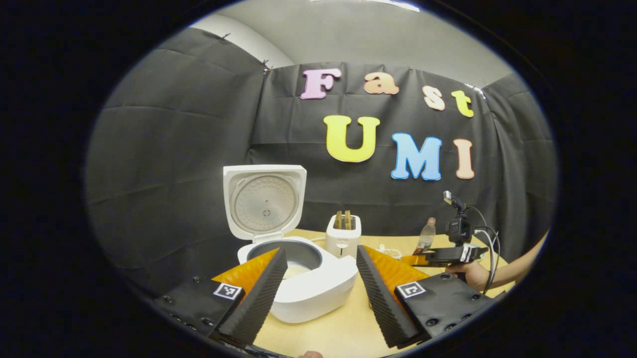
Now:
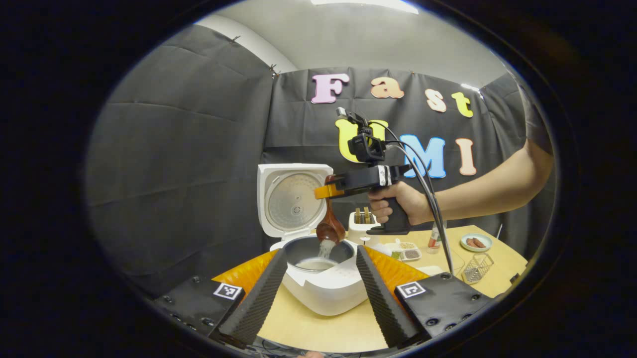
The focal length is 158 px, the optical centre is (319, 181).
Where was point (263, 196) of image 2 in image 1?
[228, 198]
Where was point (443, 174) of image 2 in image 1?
[438, 176]
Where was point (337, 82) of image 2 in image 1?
[328, 77]
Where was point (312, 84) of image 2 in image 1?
[303, 80]
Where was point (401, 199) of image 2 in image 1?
moved
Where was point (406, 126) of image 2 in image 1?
[400, 124]
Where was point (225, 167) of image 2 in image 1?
[209, 165]
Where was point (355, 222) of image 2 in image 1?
[334, 226]
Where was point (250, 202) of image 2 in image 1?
hidden
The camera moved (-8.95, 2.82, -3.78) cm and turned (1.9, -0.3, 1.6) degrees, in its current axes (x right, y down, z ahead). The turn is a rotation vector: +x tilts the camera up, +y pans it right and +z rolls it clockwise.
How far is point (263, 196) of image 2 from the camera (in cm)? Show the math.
Match in image 1: (228, 198)
Lens distortion: too large to triangulate
Depth by eye ≈ 41.6 cm
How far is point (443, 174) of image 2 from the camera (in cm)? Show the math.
Match in image 1: (438, 176)
Lens distortion: too large to triangulate
Depth by eye ≈ 89.0 cm
